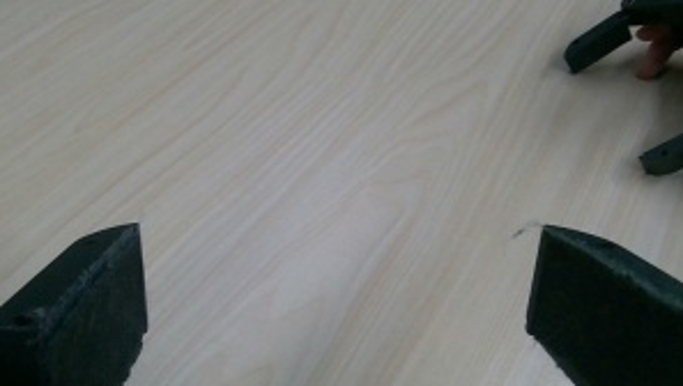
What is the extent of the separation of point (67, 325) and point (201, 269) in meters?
0.185

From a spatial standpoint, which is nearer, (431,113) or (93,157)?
(93,157)

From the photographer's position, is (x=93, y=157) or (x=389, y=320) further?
(x=93, y=157)

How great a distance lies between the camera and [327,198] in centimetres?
28.0

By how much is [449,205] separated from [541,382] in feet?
0.332

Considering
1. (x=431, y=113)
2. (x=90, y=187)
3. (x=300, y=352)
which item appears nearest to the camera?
(x=300, y=352)

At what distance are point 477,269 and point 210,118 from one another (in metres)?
0.181

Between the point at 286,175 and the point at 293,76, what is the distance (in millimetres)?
87

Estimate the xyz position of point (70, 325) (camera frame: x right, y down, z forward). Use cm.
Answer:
(-3.8, 1.8, 6.5)

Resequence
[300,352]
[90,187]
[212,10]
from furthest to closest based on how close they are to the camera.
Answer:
[212,10] > [90,187] > [300,352]

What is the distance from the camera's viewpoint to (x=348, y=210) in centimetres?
27.7

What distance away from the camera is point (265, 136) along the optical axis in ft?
0.998

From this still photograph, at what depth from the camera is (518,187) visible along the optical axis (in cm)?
29.9

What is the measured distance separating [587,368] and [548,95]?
300 mm

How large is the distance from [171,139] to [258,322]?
0.131 meters

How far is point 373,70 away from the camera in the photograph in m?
0.353

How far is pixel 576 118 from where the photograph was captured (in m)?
0.341

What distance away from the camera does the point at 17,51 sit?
333mm

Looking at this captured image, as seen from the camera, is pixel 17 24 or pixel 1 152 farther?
pixel 17 24

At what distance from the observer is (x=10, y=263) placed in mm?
236

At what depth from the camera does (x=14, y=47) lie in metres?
0.336

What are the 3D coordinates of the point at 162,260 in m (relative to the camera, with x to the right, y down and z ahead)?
(-0.092, 0.035, 0.246)

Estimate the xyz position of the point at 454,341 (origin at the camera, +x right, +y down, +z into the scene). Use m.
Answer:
(0.052, 0.070, 0.237)
